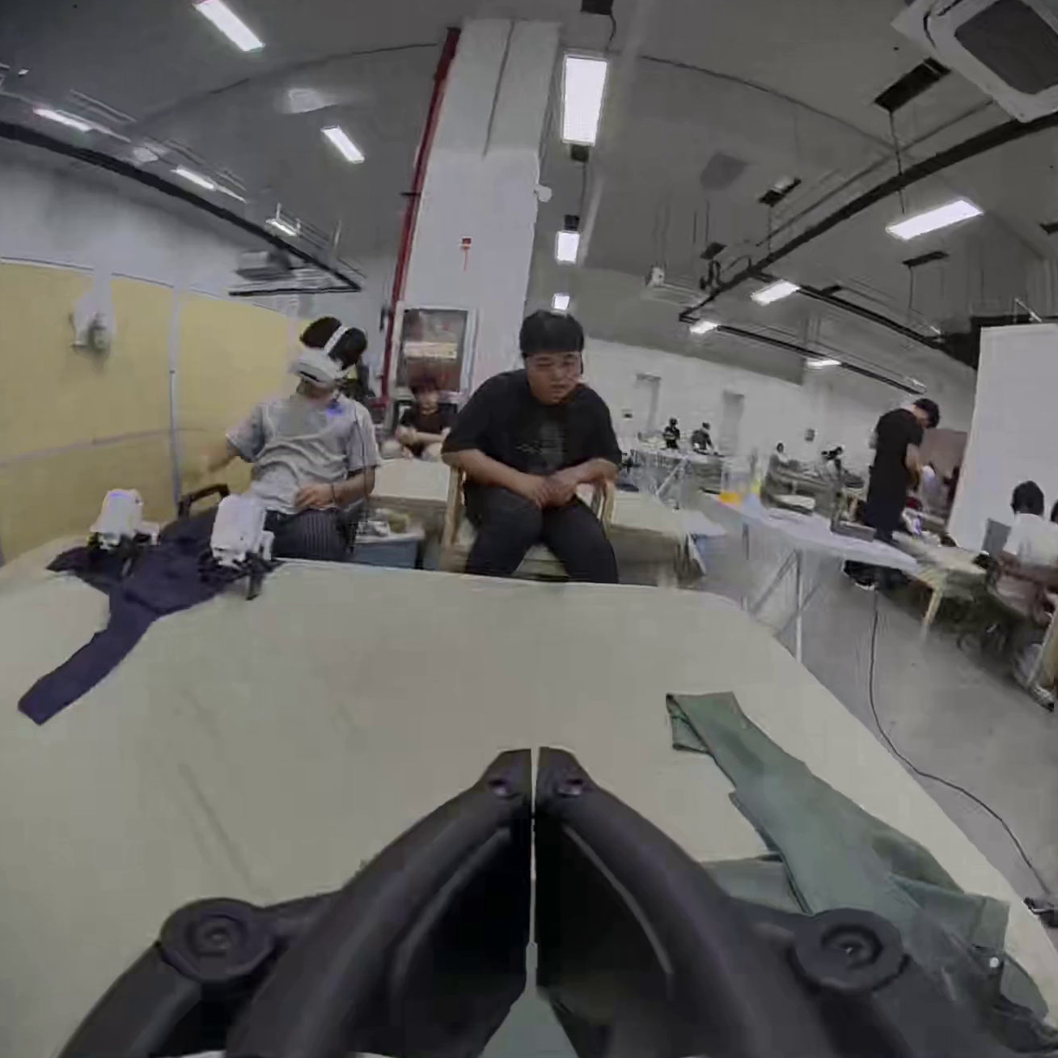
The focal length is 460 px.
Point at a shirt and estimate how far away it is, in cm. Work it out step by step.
Location: (533, 437)
Edge pixels: (465, 406), (618, 444)
Size in pixels = sqrt((618 - 465)^2 + (444 - 406)^2) = 158 px
Real size: about 54.6 cm
Depth = focal length * real size / size in pixels = 460 * 54.6 / 158 = 159.0 cm
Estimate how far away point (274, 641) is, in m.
0.710
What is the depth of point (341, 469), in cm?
150.7
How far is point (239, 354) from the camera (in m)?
1.980
